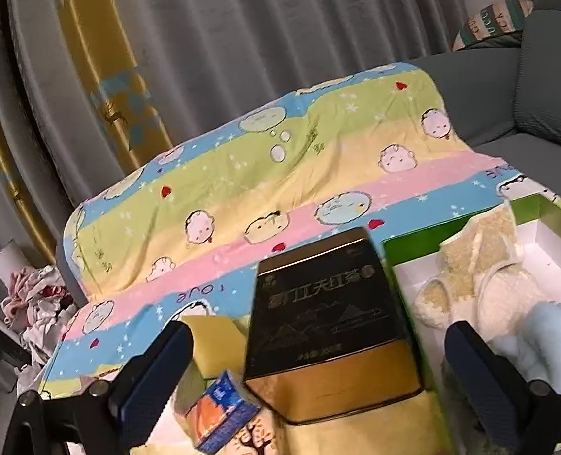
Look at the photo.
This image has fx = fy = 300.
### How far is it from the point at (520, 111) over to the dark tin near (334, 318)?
About 28.7 inches.

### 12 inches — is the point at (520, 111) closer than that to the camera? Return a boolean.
False

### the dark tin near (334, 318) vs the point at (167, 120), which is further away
The point at (167, 120).

